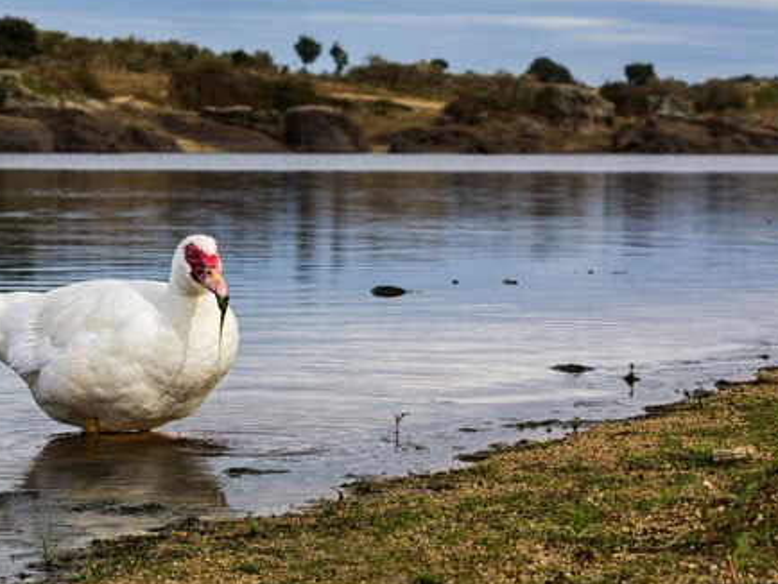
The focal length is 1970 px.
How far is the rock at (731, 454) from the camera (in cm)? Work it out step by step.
Edges: (710, 457), (757, 451)
Real size ≈ 29.0 cm
Apparent size = √((757 - 710)² + (457 - 451)²) = 47 px
Distance from the camera = focal length × real size / apparent size = 1970 × 29.0 / 47 = 1215.5 cm
